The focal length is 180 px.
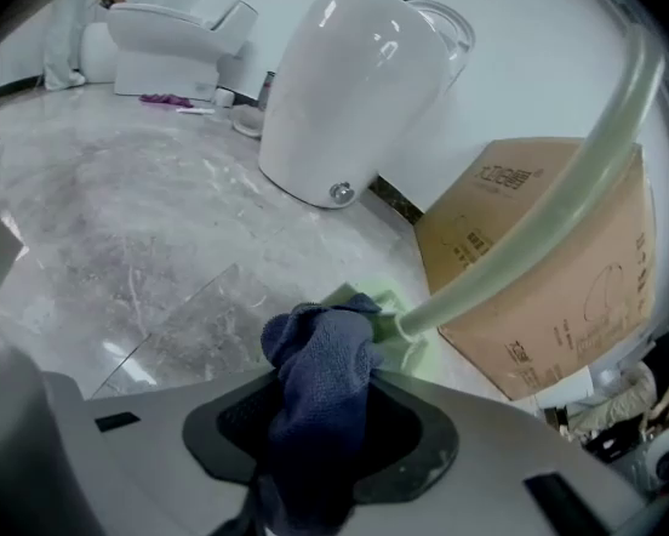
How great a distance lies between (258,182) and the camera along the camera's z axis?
0.37 meters

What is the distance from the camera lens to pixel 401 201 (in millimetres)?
988

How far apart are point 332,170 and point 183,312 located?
1.188 ft

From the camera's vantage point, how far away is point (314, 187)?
0.39 meters

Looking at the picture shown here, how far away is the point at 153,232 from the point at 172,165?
0.19m

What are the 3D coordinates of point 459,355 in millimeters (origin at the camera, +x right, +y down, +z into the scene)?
(318, 216, 385)

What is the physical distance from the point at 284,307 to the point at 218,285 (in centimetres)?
7.9

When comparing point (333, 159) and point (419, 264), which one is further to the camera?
point (419, 264)

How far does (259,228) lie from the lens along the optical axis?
10.77 inches

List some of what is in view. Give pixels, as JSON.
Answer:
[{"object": "bunched dark blue cloth", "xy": [319, 371]}]

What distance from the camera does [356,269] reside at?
35.6 centimetres

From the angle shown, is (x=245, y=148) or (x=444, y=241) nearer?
(x=245, y=148)

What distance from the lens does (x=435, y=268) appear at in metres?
0.56

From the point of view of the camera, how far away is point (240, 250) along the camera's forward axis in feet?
0.74

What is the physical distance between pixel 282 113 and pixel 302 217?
0.701ft

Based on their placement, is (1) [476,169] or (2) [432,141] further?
(2) [432,141]

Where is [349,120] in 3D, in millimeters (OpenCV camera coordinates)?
(31, -266, 283)

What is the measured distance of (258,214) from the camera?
29.6 centimetres
